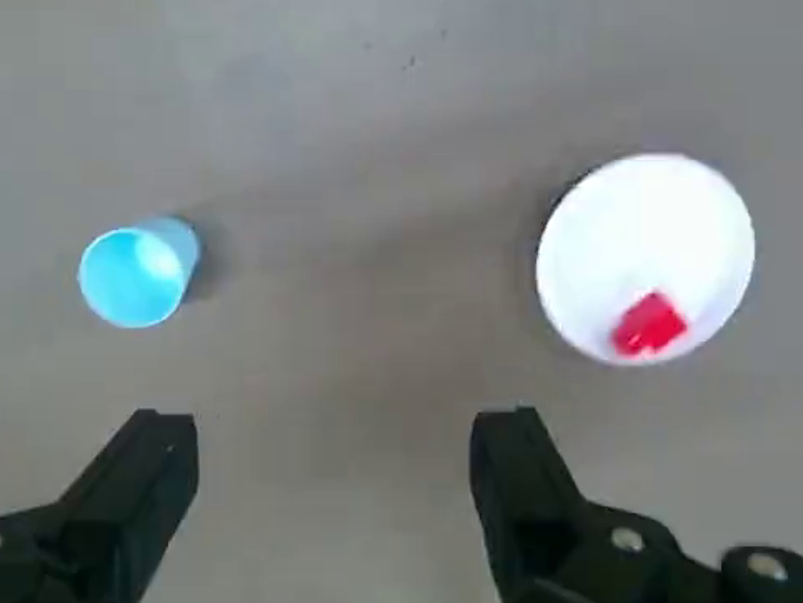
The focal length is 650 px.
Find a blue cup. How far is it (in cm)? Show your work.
Position in the image: (135, 270)
Opposite edges: (81, 292), (198, 258)
Span in the image = √((198 − 81)² + (292 − 258)²) = 122 px
Physical span ≈ 8.9 cm
Depth = focal length × physical span / span in the image = 650 × 8.9 / 122 = 47.4 cm
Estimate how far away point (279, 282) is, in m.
0.560
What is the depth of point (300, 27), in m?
0.510
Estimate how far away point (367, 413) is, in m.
0.591
